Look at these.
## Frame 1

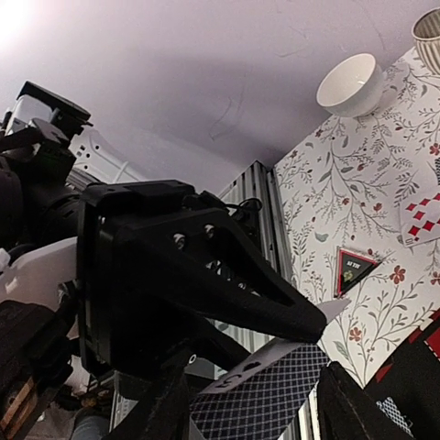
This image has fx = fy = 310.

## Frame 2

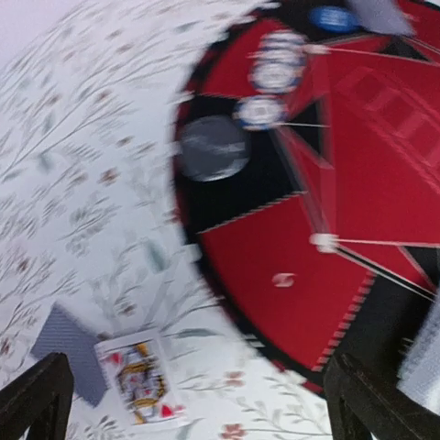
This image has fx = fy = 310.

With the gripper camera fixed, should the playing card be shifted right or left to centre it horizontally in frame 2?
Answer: Right.
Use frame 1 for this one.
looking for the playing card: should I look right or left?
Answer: Right.
